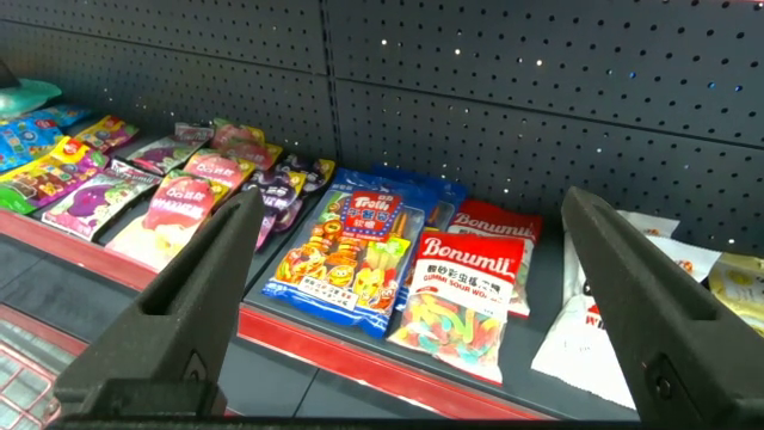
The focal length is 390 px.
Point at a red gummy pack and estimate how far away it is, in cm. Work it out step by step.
Pixel: (468, 264)
Edge pixels: (409, 293), (507, 311)
Size in the image = sqrt((507 - 409)**2 + (311 - 293)**2) = 100 px
Physical size ~ 11.1 cm
Distance = focal length * physical size / size in the image = 390 * 11.1 / 100 = 43.3 cm
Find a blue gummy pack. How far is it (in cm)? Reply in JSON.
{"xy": [343, 266], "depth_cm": 48.2}
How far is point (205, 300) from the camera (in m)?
0.087
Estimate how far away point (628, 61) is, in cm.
43.7
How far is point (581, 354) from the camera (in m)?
0.407
